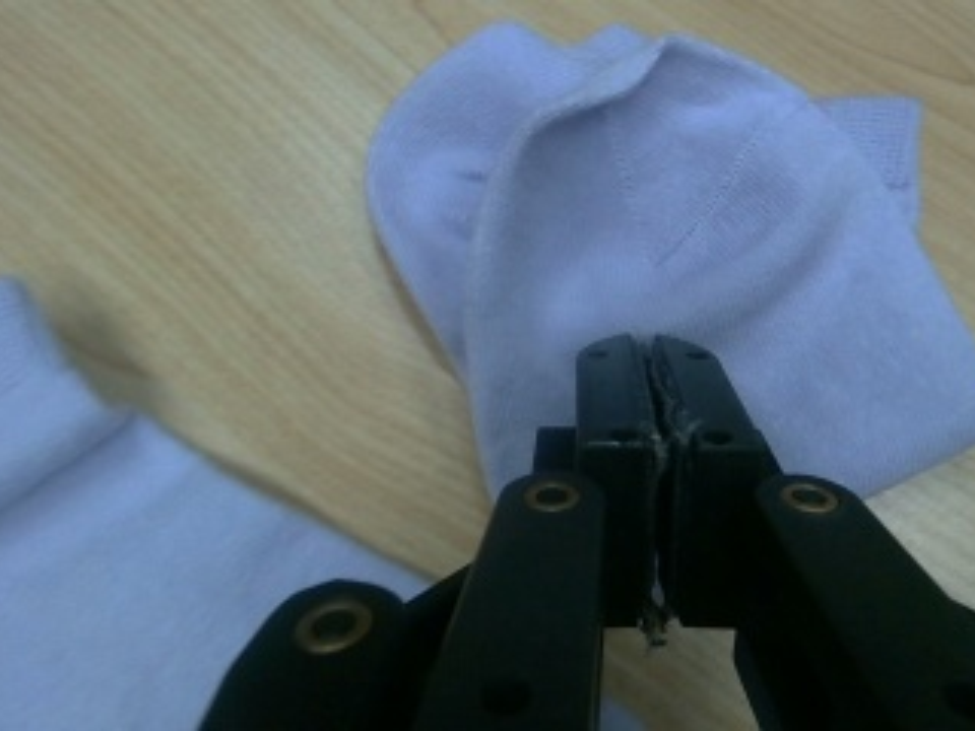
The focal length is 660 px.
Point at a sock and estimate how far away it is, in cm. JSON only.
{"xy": [690, 217], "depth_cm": 10.4}
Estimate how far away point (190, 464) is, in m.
0.10
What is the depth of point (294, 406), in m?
0.11
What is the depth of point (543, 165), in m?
0.10
